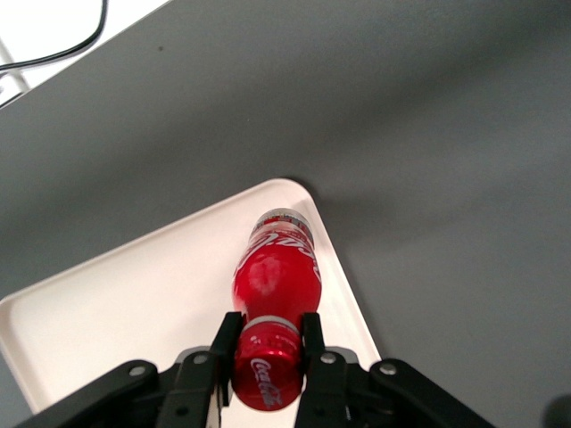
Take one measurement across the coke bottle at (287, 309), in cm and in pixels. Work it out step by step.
Physical size ~ 3.9 cm
Edges: (235, 309), (317, 309)
Apparent size = 317 - 235 = 82 px
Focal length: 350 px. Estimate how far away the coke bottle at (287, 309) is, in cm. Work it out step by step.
Distance from the camera = focal length * physical size / apparent size = 350 * 3.9 / 82 = 16.6 cm
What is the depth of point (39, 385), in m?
0.38
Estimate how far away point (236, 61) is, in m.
0.32
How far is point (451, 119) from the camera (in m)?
0.31
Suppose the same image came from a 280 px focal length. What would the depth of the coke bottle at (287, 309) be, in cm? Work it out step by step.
Distance from the camera = focal length * physical size / apparent size = 280 * 3.9 / 82 = 13.3 cm
